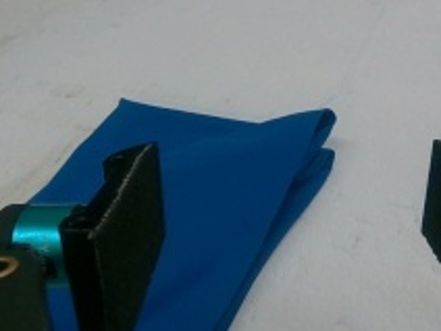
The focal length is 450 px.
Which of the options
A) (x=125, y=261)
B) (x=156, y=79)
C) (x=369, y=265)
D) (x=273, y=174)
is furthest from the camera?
(x=156, y=79)

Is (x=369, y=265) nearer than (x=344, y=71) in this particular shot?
Yes

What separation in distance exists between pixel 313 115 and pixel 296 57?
3.98 inches

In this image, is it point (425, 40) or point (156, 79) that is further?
point (156, 79)

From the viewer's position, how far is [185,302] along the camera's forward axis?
0.687 feet

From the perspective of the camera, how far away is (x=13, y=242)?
7.9 centimetres

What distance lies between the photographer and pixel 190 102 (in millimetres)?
339

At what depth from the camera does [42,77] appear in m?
0.440

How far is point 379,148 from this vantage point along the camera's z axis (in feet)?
0.828

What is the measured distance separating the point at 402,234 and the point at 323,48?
0.185 metres

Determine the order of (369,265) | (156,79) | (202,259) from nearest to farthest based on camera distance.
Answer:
1. (369,265)
2. (202,259)
3. (156,79)

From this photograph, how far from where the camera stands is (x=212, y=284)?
21.2cm

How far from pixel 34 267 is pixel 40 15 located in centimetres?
58.3

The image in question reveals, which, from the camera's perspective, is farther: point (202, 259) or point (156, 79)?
point (156, 79)

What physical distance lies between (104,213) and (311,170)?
186 millimetres

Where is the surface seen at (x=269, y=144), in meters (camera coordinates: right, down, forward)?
(0.028, -0.012, 0.258)

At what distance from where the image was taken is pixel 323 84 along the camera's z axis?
12.27 inches

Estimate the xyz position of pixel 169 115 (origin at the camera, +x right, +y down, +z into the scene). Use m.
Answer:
(-0.035, -0.035, 0.324)

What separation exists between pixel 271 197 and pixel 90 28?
0.354 meters

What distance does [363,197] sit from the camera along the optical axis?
23.1cm

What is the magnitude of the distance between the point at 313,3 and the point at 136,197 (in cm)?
36.5

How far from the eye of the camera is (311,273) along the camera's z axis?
0.676 feet

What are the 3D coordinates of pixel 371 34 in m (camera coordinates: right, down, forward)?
(0.117, -0.101, 0.344)
